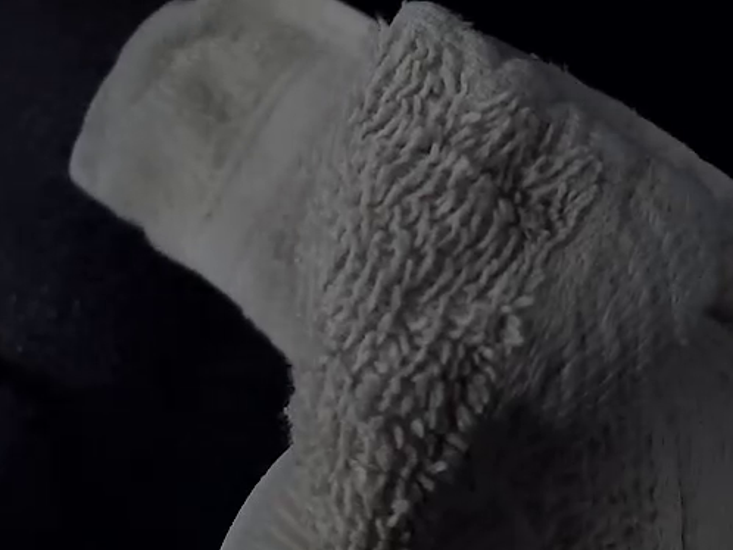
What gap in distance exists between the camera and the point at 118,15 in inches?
12.76

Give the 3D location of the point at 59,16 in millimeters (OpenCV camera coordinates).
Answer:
(-151, -129, 354)

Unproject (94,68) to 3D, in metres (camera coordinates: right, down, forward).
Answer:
(-0.119, -0.091, 0.327)

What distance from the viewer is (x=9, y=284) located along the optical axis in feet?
1.140

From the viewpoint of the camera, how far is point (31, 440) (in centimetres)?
32.6

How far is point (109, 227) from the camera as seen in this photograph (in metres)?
0.306

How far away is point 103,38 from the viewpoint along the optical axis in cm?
32.7

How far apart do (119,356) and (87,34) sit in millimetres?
151

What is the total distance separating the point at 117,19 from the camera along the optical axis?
1.062 feet

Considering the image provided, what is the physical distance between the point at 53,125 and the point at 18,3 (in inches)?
4.10

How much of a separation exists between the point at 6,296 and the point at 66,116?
89mm

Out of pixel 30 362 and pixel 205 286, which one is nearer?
pixel 205 286

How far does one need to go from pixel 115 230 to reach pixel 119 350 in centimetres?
4.7

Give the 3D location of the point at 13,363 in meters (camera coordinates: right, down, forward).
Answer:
(-0.161, 0.039, 0.338)

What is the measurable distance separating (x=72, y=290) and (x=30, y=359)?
44mm

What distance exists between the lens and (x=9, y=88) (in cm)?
37.1

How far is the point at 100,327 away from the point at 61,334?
0.029 metres

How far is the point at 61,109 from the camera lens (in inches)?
13.33

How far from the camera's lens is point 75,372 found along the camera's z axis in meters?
0.310
